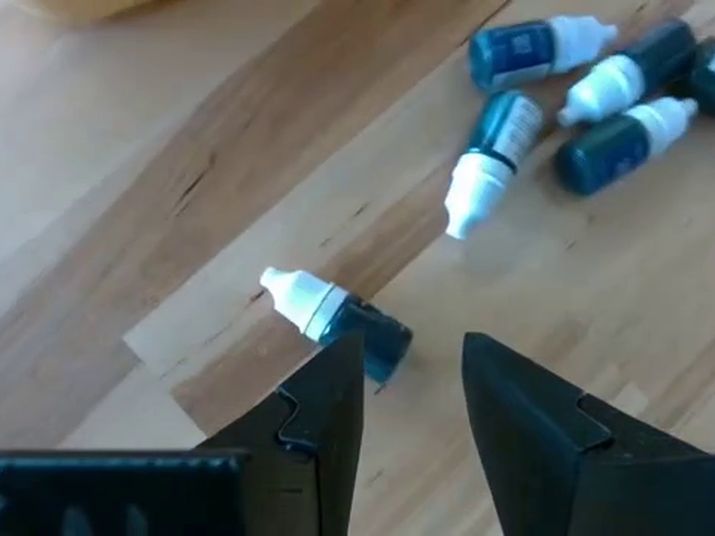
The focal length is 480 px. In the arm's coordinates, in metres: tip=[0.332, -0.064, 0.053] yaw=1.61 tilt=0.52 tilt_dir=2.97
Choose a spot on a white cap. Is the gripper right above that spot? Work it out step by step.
White cap: pixel (481, 173)
Spot straight below the gripper: (397, 354)
Error right in the picture: about 0.025 m
Error up in the picture: about 0.054 m
Picture right, in the arm's axes = (cos(yaw), sin(yaw)) = (cos(1.61), sin(1.61)) = (-0.039, 0.999)
Picture up, in the arm's axes = (-sin(yaw), cos(yaw)) = (-0.999, -0.039)
Move = error right * picture right + error up * picture up = 0.025 * (-0.039, 0.999) + 0.054 * (-0.999, -0.039) = (-0.055, 0.023) m
New position = tip + move = (0.332, -0.064) + (-0.055, 0.023) = (0.277, -0.041) m
Distance to move = sqrt((-0.055)^2 + 0.023^2) = 0.060 m
Lined up (within 0.02 m)? 0.060 >= 0.02, so no
